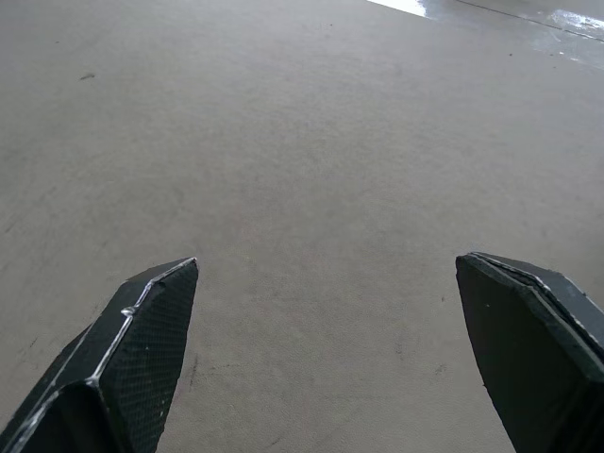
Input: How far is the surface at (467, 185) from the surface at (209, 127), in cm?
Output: 13.9
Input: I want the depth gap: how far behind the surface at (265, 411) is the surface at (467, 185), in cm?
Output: 5.2
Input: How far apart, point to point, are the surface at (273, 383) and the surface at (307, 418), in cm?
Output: 1.6
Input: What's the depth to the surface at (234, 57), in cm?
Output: 24.4
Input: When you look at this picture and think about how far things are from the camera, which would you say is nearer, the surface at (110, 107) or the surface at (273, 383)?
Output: surface at (273, 383)
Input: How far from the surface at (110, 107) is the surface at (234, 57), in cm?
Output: 8.5
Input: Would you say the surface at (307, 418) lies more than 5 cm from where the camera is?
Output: yes
